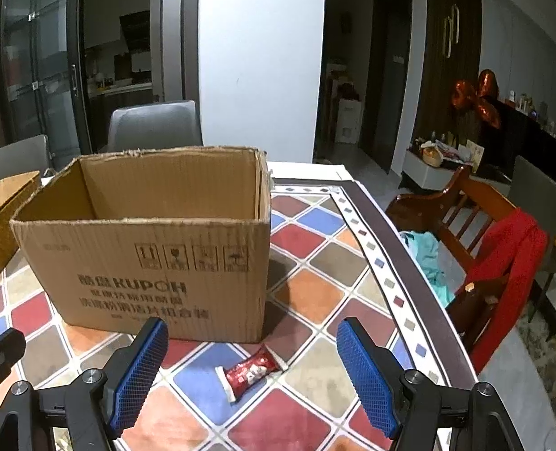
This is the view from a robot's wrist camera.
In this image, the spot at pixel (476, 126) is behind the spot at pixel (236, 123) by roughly 0.68 m.
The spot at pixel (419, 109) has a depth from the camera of 2.05 m.
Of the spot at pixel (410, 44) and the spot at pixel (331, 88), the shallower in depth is the spot at pixel (410, 44).
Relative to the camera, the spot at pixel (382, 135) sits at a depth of 2.89 m.
